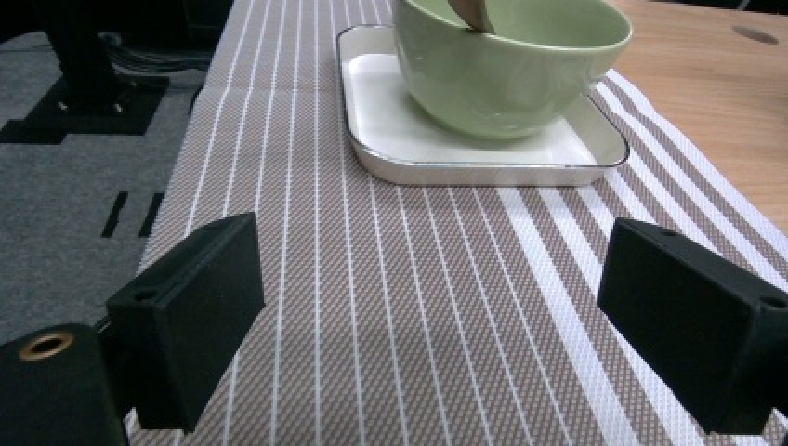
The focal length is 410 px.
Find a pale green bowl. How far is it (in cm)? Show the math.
Location: (493, 84)
Edges: (402, 69), (608, 69)
Size in the image = 608 − 402 = 206 px
True size ≈ 9.7 cm
Distance from the camera = focal length × true size ÷ size in the image = 410 × 9.7 ÷ 206 = 19.3 cm
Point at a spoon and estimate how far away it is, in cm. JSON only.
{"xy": [480, 26], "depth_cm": 15.7}
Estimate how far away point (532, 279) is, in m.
0.167
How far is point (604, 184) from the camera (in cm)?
21.8
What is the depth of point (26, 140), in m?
1.029
